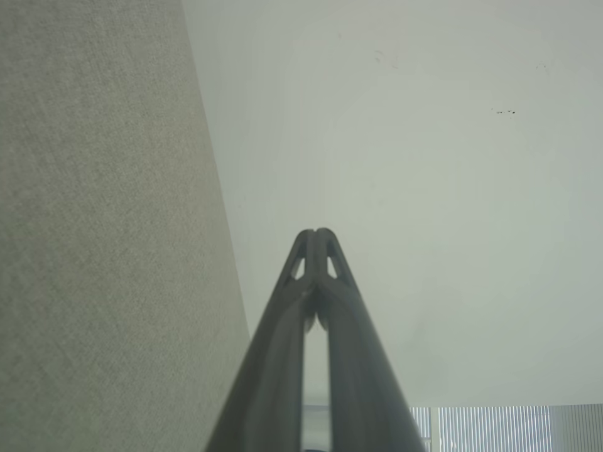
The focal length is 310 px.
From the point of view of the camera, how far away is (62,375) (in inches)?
6.86

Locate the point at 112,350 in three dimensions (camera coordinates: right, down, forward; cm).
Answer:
(-12.5, 8.2, 21.1)

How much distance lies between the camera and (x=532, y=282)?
78.3cm

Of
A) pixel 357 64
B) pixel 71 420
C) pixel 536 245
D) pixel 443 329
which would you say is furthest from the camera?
pixel 443 329

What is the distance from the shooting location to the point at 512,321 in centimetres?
84.2

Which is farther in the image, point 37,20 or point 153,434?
point 153,434

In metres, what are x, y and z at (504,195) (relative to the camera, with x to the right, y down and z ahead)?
(0.454, -0.068, 0.649)

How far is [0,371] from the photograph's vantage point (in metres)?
0.143

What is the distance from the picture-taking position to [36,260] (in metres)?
0.157

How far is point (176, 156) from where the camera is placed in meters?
0.289

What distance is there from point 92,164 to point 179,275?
139mm

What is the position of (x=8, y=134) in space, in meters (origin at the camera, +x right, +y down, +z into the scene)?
(-0.132, -0.041, 0.140)

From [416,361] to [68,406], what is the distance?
104.9 centimetres

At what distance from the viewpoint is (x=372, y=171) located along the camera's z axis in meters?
0.640

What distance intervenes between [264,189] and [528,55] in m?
0.567

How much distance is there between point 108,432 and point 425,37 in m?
0.636

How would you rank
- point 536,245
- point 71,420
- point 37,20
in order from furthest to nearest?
point 536,245
point 71,420
point 37,20

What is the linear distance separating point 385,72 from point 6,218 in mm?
550

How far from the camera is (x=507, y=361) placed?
2.912 ft

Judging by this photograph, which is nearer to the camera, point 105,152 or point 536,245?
point 105,152

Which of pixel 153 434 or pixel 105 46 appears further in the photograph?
pixel 153 434

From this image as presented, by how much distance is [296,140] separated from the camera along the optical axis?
0.614m

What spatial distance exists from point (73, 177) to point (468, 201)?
70.3 centimetres
